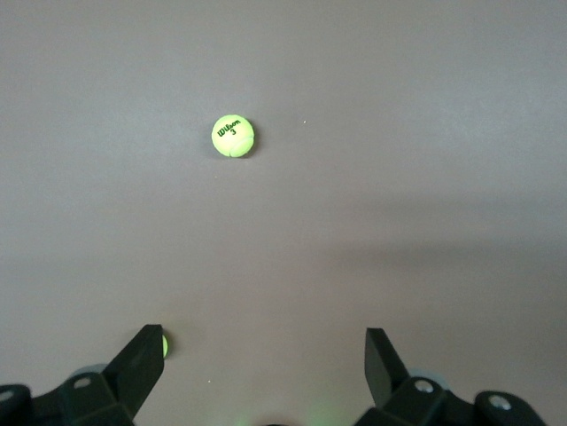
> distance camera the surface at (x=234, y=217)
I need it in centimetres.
approximately 62.2 cm
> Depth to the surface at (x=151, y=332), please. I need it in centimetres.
approximately 14.7 cm
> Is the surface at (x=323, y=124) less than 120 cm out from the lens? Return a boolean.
true
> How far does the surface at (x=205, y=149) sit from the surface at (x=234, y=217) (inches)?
approximately 5.2 in
